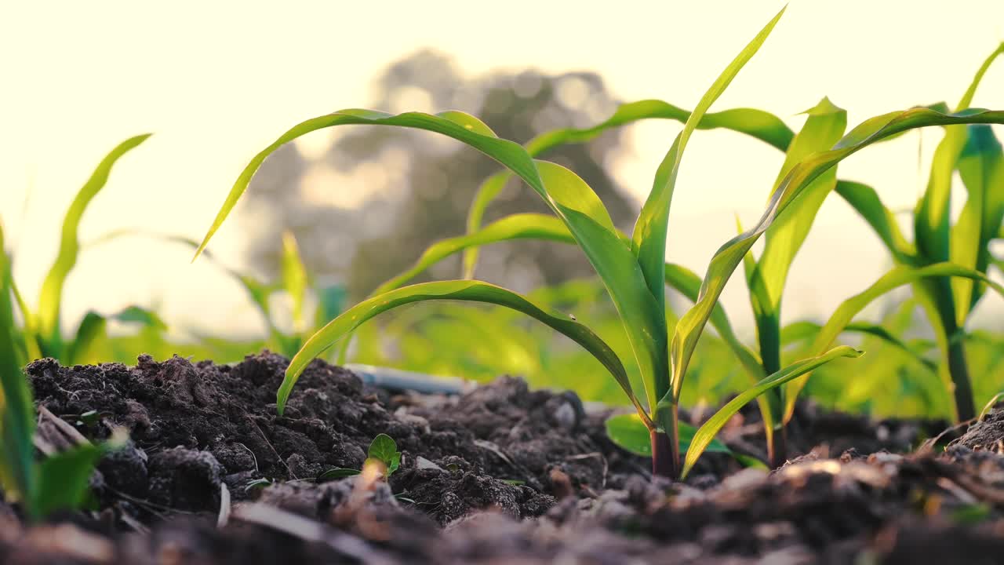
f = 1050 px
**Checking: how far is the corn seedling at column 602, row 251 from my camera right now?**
~381 mm

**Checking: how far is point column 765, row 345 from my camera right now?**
~462 mm

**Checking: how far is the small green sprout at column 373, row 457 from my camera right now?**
~388 mm

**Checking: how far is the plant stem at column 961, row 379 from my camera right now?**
~522 mm

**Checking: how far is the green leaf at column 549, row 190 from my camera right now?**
~396 mm

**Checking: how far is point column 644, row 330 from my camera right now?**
~386 mm

